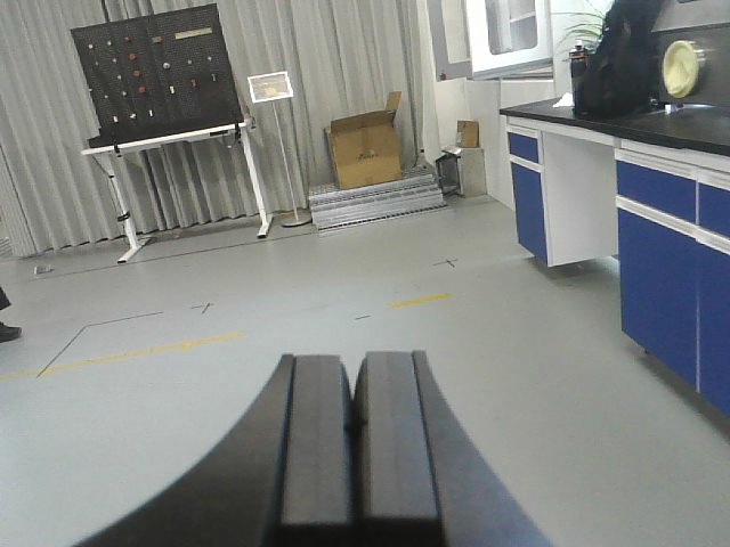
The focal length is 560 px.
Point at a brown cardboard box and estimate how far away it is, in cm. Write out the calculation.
Pixel: (363, 139)
Endpoints: (363, 114), (376, 182)
Apparent span = sqrt((376 - 363)**2 + (182 - 114)**2) = 69 px
True span ~ 51.9 cm
Distance from the camera = focal length * true span / apparent span = 560 * 51.9 / 69 = 421.2 cm
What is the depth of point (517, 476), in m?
1.414
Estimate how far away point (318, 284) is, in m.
2.977
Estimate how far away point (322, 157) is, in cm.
480.1
